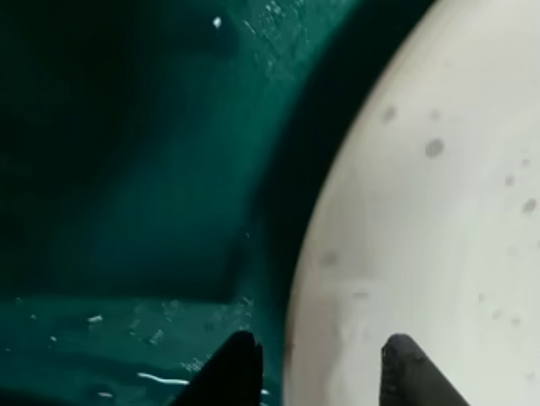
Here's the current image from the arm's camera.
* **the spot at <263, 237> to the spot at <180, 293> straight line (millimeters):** 19
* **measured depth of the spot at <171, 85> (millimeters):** 91
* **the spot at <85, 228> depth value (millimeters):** 97
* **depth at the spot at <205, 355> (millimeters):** 112
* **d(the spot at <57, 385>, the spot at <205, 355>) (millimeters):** 28
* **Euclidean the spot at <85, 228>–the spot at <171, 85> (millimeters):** 29
